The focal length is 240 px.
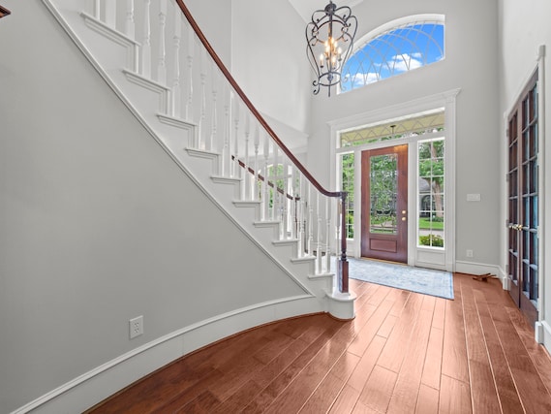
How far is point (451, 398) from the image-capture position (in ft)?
4.33

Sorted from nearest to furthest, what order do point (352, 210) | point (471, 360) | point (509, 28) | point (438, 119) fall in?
point (471, 360), point (509, 28), point (438, 119), point (352, 210)

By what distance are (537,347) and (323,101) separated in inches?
185

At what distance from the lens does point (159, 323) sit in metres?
1.49

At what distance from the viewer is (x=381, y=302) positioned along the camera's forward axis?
8.42 feet

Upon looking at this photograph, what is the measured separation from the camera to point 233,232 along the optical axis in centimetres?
187

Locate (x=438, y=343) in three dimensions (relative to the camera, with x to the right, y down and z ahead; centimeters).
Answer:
(119, 100, 183)

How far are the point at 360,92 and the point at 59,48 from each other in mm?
4617

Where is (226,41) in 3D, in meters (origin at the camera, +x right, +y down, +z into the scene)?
(-0.63, -2.10, 3.10)

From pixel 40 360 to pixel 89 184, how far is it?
2.65ft

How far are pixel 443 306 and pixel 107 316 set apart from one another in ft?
9.43

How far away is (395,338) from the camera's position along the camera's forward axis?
1888mm

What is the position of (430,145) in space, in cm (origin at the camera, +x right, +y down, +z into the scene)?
(253, -100, 407)

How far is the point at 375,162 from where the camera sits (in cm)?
459

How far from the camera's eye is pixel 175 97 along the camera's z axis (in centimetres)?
172

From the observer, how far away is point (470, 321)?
2.19 m

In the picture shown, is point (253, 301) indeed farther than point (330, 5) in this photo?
No

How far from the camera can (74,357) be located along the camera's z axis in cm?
116

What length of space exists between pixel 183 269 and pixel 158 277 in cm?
16

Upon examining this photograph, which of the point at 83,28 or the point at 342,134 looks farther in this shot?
the point at 342,134

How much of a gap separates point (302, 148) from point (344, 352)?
4669mm

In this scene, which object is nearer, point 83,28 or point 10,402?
point 10,402

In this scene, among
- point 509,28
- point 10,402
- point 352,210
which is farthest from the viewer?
point 352,210
